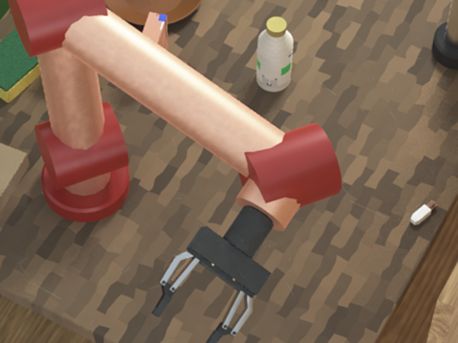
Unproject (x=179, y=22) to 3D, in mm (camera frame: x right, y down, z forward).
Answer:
(-80, -241, 2575)

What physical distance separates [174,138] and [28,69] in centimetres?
25.4

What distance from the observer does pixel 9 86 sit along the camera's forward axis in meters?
2.456

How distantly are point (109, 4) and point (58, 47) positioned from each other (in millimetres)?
484

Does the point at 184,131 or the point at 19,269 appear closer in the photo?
the point at 184,131

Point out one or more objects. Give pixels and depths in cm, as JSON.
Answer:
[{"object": "bottle", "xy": [274, 56], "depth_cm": 242.5}, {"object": "plug", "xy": [423, 212], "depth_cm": 236.8}]

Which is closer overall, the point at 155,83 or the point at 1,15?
the point at 155,83

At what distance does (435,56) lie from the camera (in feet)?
8.306

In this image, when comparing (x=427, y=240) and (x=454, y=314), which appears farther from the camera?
(x=427, y=240)

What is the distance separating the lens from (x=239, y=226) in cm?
206.0

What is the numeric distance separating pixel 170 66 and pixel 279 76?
424 mm

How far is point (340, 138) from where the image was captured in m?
2.454

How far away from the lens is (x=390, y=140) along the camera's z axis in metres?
2.454

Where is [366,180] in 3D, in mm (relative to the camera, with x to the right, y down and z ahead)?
(207, 14, 2413)

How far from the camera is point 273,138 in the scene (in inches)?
81.57

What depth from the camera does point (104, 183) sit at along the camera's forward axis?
7.718ft

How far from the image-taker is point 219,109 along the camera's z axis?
6.783 feet

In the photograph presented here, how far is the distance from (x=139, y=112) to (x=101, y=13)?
419mm
